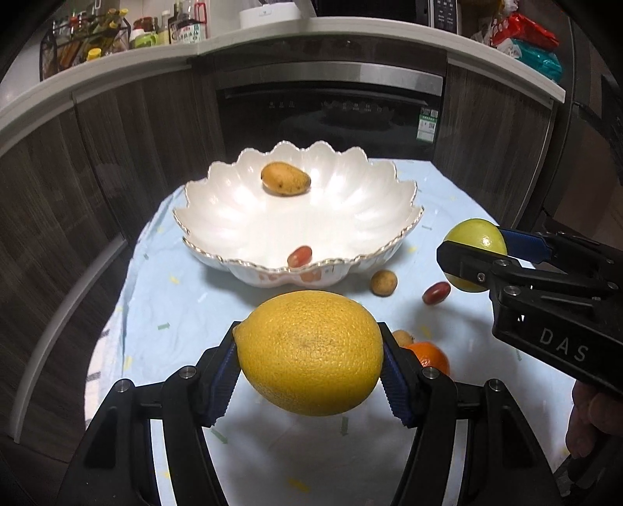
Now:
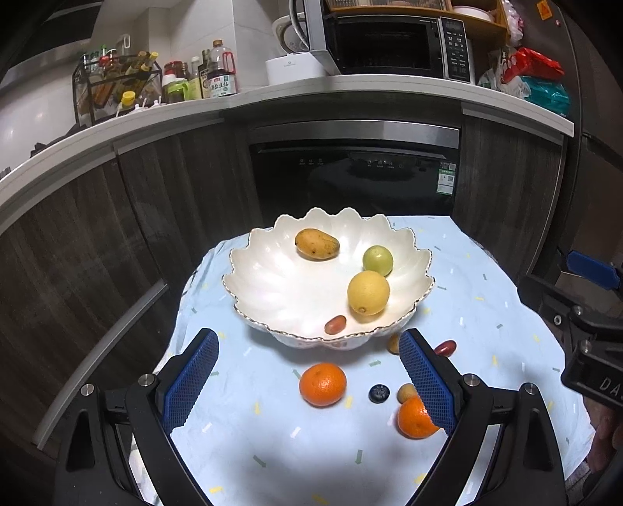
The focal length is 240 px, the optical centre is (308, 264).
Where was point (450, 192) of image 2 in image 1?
[430, 139]
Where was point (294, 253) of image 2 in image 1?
[259, 189]
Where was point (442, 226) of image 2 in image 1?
[423, 170]
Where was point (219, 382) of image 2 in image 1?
[170, 336]
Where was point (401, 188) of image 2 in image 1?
[378, 133]
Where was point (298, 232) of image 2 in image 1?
[264, 166]
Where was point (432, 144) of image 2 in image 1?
[413, 90]
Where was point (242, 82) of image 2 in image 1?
[213, 31]
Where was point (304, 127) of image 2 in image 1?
[275, 70]
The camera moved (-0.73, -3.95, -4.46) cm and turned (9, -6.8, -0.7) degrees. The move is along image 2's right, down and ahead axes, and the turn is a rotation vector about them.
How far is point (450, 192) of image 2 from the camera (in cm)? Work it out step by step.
Same point in image 1: (430, 139)
Lens distortion: too large to triangulate
Depth by eye ≈ 50.6 cm
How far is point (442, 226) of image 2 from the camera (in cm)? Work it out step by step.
Same point in image 1: (423, 170)
Lens distortion: too large to triangulate
Depth by eye ≈ 45.7 cm
